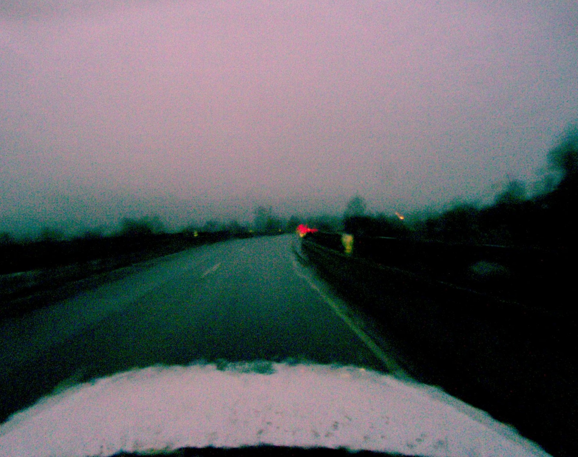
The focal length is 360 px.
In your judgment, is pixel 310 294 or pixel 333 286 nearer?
pixel 310 294

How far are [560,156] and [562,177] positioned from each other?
1.48 metres

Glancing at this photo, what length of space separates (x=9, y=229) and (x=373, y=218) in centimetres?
988

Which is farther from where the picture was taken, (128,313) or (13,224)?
(13,224)

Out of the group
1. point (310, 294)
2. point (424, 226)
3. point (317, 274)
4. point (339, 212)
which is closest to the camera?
point (310, 294)

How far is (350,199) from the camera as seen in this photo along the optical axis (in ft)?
35.5

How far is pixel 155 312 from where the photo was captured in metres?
6.32

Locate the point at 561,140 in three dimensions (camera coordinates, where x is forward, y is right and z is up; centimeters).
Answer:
(2362, 1556, 510)

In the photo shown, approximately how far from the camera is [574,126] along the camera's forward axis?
23027 millimetres

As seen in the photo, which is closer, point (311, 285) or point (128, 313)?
point (128, 313)

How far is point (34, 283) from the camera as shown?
29.1 feet

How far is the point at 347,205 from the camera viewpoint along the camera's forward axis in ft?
35.5

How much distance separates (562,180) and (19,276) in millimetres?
27432

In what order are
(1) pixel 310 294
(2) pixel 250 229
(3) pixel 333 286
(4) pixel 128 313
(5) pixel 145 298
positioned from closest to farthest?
(4) pixel 128 313, (5) pixel 145 298, (1) pixel 310 294, (3) pixel 333 286, (2) pixel 250 229

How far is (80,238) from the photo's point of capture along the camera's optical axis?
45.6 feet

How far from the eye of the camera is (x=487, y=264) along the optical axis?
6.50 meters

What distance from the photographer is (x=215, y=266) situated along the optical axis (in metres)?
13.9

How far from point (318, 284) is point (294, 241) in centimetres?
1951

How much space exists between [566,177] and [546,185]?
38.9 inches

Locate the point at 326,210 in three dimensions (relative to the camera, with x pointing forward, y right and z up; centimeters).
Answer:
(1090, 99, 54)

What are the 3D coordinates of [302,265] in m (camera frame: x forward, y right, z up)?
(14.78, 0.42, -1.46)

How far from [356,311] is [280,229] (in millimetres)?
67791

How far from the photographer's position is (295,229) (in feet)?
96.3
